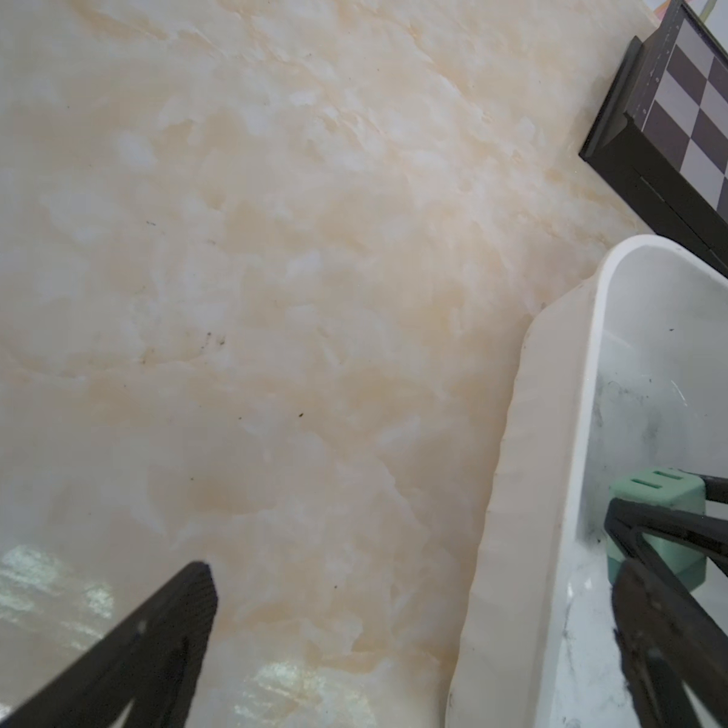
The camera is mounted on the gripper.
### What is the separation between the fingertips and the scuffed white tub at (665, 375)?
22.0 centimeters.

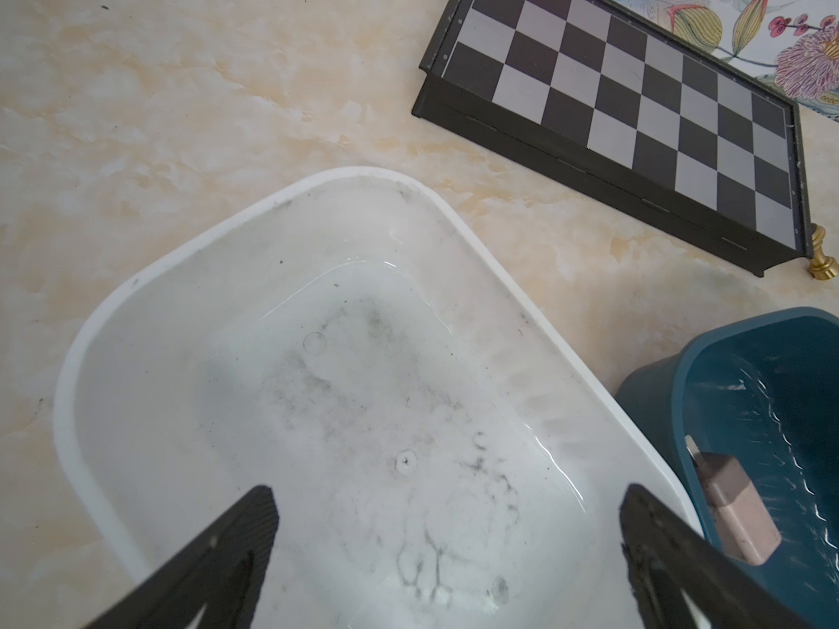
### What is the separation between the fingertips and the scuffed white tub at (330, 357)?
12.4 centimeters.

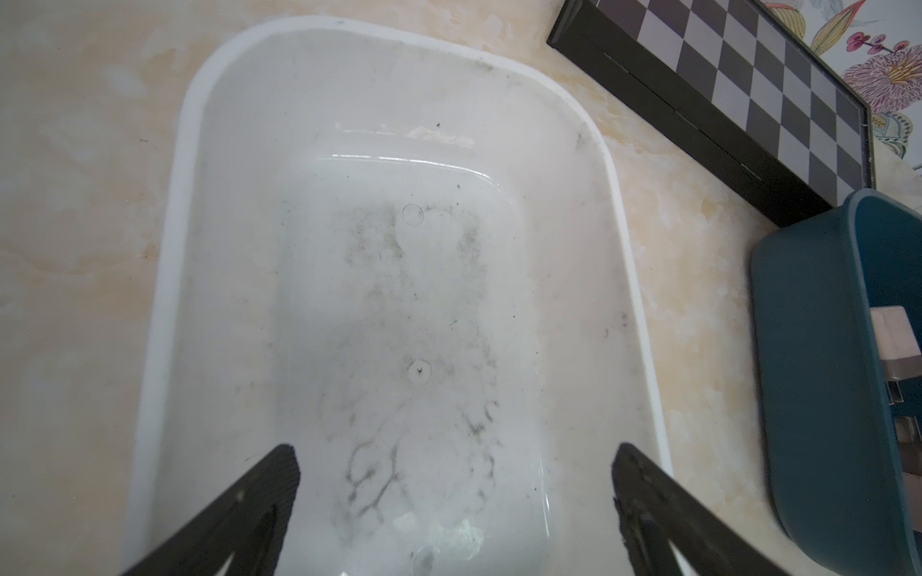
### What is the separation between the fingertips and the scuffed white tub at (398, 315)?
8.4 centimeters.

